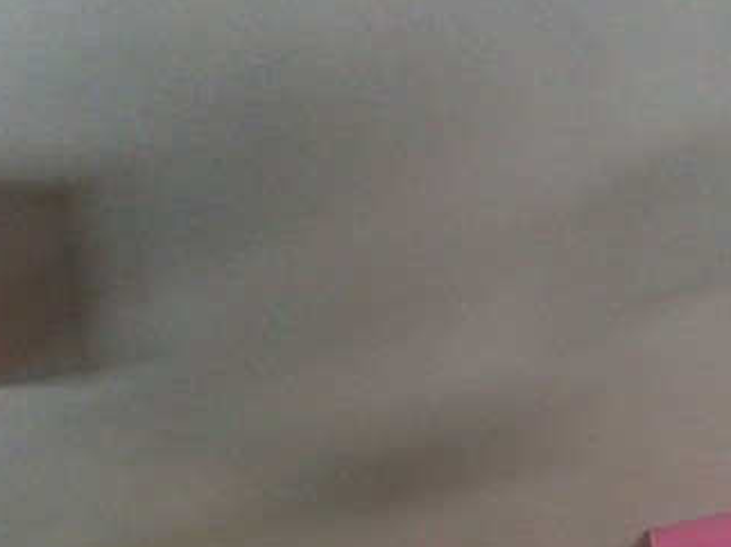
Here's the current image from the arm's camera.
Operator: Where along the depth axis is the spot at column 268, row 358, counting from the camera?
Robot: 25.9 cm.
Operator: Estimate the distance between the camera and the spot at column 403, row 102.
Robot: Looks like 22.4 cm.
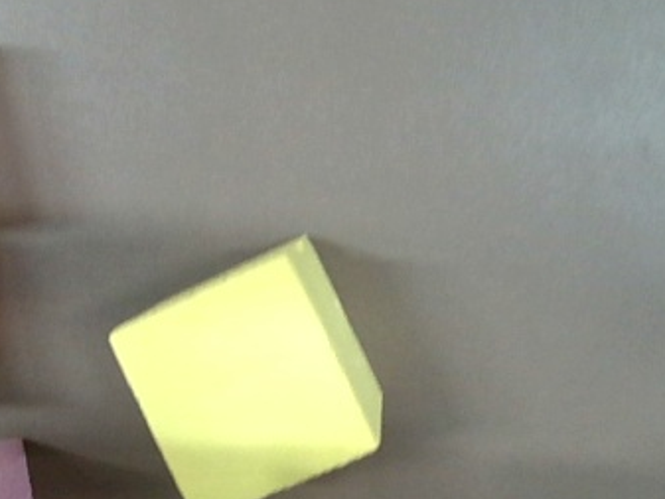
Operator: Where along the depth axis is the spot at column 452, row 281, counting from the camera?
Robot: 26.8 cm.
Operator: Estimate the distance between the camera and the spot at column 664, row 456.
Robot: Looks like 26.7 cm.
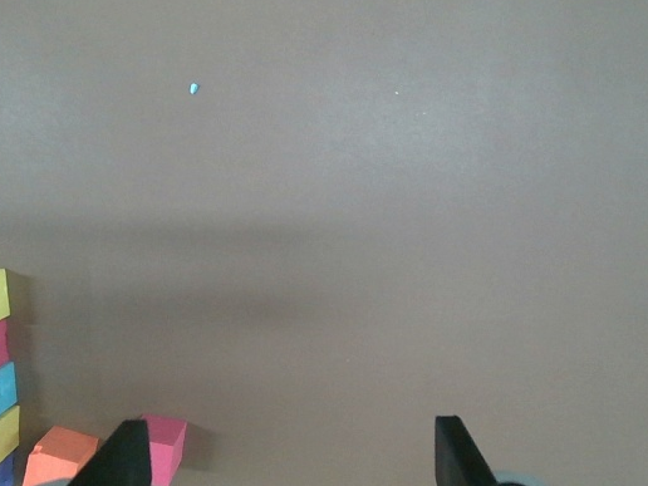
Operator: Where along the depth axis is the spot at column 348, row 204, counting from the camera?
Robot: 60.5 cm.
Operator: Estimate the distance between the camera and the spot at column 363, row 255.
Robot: Looks like 61.5 cm.
